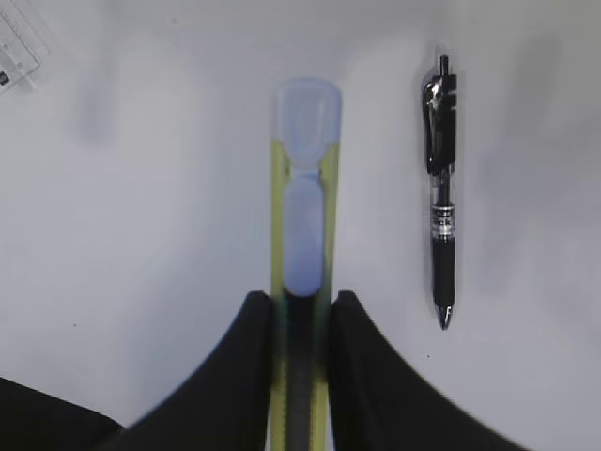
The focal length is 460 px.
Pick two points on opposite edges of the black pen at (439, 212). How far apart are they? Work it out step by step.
True size ≈ 13.1 cm
Opposite edges: (439, 74), (439, 318)
Size in the image = 318 - 74 = 244 px
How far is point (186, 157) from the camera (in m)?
0.239
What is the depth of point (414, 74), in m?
0.230
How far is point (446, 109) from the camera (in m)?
0.225
